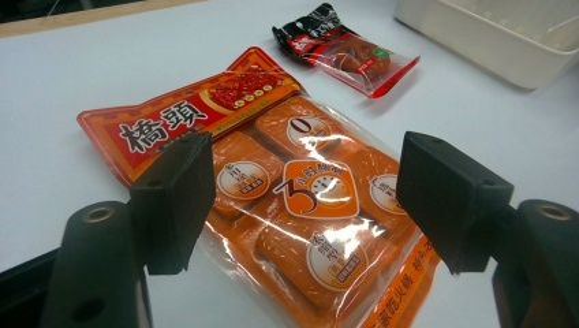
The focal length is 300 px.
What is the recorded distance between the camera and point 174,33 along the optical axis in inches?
13.52

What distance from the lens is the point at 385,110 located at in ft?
0.974

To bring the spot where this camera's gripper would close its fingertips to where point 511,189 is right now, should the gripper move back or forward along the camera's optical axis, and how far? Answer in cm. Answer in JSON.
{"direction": "back", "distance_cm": 3.5}

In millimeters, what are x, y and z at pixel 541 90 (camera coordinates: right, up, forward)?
(301, 88, 351)

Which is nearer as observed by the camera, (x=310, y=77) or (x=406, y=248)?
(x=406, y=248)

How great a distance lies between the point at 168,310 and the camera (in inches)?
6.45

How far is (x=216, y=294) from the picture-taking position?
6.76 inches

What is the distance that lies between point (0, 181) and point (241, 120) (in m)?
0.169

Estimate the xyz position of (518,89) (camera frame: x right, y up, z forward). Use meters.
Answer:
(0.270, 0.088, 0.347)

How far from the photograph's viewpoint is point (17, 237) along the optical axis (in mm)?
179

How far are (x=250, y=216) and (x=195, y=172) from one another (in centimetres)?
10.2

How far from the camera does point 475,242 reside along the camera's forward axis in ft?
0.257

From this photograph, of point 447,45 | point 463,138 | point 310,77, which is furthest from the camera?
point 447,45

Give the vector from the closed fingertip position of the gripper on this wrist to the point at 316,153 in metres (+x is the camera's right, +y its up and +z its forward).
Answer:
(0.015, 0.003, 0.115)

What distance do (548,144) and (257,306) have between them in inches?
12.46

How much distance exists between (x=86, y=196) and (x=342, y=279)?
0.177 m

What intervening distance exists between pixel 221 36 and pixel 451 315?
0.348 metres

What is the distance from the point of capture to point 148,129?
0.775 feet

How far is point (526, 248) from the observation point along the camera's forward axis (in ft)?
0.208

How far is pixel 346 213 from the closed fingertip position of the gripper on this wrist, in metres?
0.095

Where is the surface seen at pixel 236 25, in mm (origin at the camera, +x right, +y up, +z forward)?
(-66, 175, 371)

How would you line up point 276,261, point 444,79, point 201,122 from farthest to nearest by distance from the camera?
point 444,79
point 201,122
point 276,261

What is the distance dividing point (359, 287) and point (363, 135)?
13.4 cm

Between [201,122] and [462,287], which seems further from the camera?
[201,122]

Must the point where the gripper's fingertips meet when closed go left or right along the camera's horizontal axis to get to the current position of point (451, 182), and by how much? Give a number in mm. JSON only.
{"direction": "right", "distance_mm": 40}

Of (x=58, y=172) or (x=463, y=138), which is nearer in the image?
(x=58, y=172)

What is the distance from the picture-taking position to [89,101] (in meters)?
0.259
